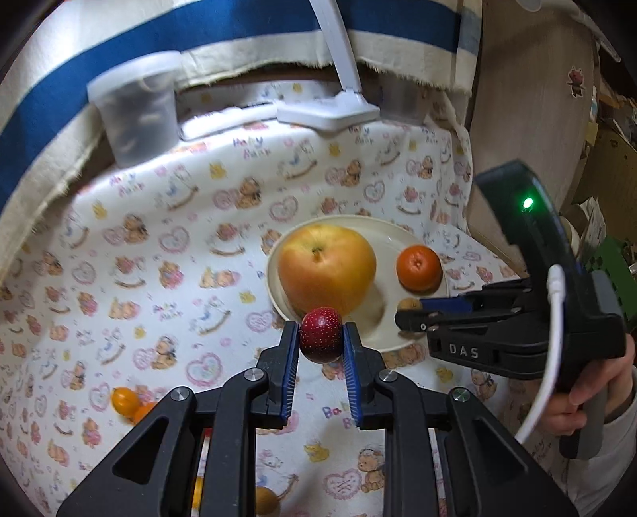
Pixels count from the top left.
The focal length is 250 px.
Say the depth of the point at (500, 327).
(A) 1.6 centimeters (B) 9.6 centimeters (C) 2.9 centimeters (D) 5.3 centimeters
(B)
Say the depth of the red fruit at (320, 335).
(A) 6.2 centimeters (B) 11.1 centimeters (C) 35.3 centimeters (D) 19.8 centimeters
(B)
Say the depth of the point at (253, 231).
(A) 14.5 centimeters (B) 28.1 centimeters (C) 105.5 centimeters (D) 54.5 centimeters
(B)
Say the depth of the point at (247, 278).
(A) 27.3 centimeters (B) 48.3 centimeters
(A)
Say the depth of the point at (150, 202).
(A) 36.0 centimeters (B) 19.5 centimeters (C) 5.7 centimeters (D) 10.6 centimeters
(B)
Say the depth of the point at (187, 305).
(A) 24.1 centimeters (B) 13.6 centimeters
(A)
